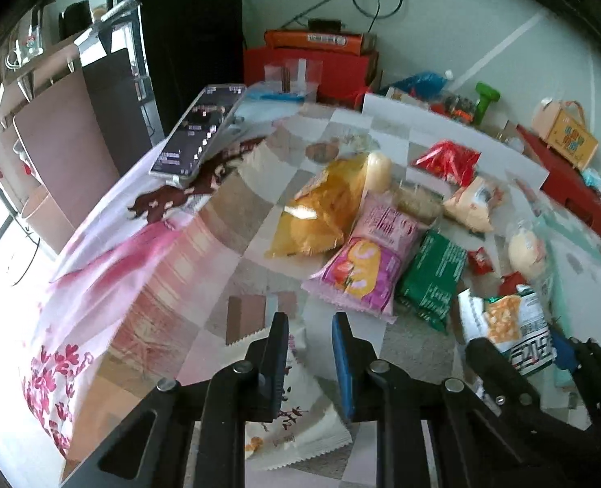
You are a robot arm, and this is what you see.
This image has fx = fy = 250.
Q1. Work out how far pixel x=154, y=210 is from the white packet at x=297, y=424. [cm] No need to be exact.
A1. around 24 cm

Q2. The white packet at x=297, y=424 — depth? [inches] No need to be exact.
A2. around 5 in

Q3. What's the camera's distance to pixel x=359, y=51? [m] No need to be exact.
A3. around 0.41 m

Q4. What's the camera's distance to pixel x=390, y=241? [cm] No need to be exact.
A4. around 17 cm

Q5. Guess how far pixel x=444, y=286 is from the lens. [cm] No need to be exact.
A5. around 16 cm

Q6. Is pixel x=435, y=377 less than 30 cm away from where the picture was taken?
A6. yes

